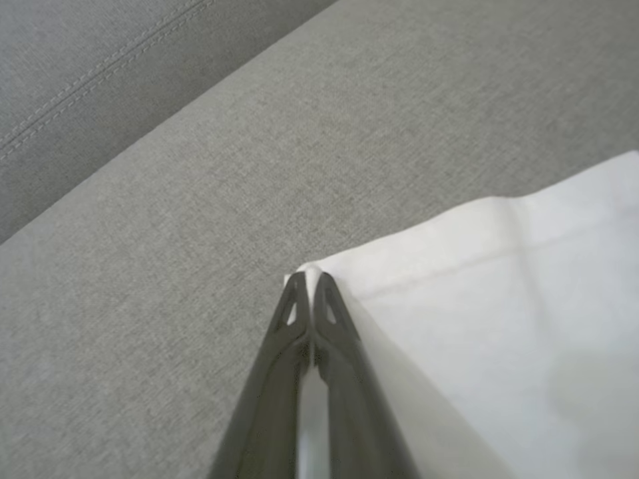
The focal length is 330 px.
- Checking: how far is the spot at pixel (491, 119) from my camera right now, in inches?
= 4.8
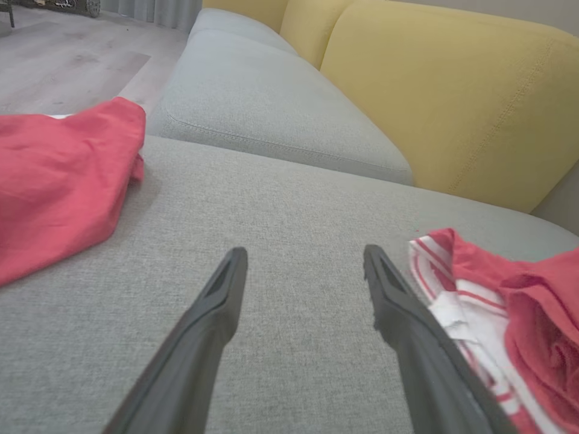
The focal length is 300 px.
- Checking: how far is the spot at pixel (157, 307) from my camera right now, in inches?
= 6.6
